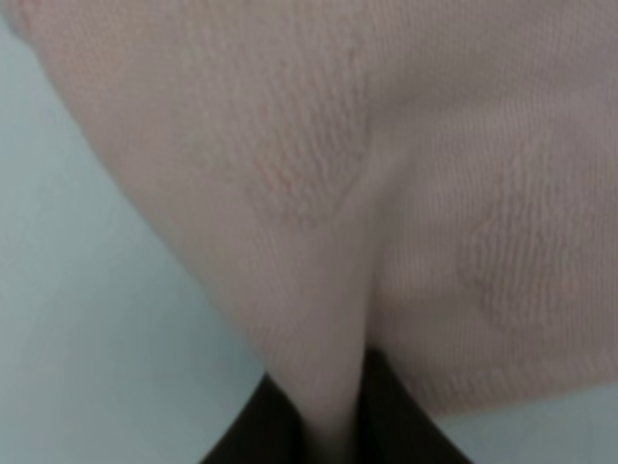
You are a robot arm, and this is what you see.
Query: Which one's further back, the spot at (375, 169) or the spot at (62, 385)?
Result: The spot at (62, 385).
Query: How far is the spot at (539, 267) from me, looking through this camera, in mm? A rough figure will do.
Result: 118mm.
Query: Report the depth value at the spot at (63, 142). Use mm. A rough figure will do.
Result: 114mm.
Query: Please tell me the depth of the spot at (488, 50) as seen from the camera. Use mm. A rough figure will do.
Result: 107mm.
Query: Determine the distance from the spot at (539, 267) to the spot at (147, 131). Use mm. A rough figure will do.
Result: 81mm.
